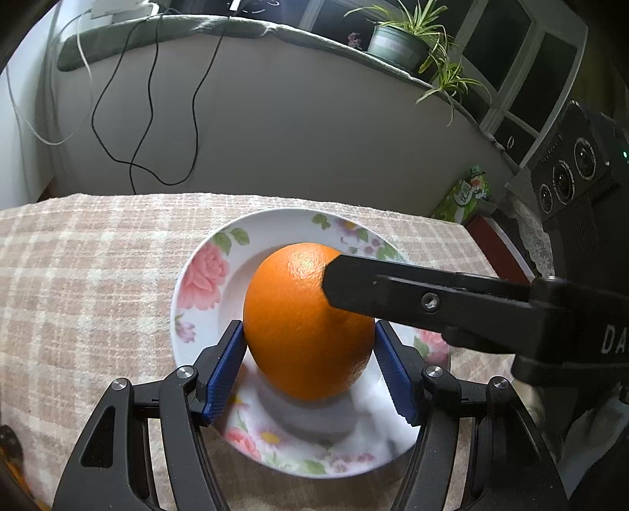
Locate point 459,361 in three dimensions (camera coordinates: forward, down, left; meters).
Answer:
(0.181, 0.094, -0.141)

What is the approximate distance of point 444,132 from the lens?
0.531m

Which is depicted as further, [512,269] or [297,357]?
[512,269]

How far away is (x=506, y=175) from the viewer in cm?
73.2

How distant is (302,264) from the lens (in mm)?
103

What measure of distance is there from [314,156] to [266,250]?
42.2cm

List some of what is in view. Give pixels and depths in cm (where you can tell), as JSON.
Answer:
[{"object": "checked counter", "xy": [78, 276]}, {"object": "flowered plate", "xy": [204, 276], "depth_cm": 12.8}, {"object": "orange", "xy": [303, 313], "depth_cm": 9.2}]

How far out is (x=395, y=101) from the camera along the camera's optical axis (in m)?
0.439

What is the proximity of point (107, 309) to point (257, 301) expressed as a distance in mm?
113

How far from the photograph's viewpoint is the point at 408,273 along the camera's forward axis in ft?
0.231

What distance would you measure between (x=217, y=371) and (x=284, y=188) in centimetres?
53.9

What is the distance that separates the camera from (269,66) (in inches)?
12.83

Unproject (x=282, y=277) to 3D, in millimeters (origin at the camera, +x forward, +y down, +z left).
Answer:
(100, 7, 12)

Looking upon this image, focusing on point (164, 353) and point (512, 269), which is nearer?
point (164, 353)

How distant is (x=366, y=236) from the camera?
0.194 metres

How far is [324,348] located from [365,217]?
0.690 ft

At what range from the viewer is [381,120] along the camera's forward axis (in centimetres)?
47.6

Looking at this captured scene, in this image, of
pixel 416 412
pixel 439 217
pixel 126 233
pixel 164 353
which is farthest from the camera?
pixel 439 217
